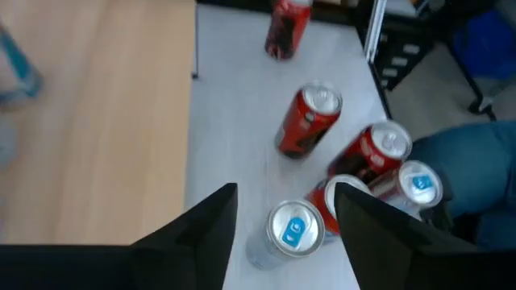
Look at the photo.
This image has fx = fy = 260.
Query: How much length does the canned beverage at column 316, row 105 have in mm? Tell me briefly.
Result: Roughly 123 millimetres.
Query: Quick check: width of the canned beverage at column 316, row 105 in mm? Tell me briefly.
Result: Around 57 millimetres across.
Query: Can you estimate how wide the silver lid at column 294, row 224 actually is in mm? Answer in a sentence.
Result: That'd be about 49 millimetres.
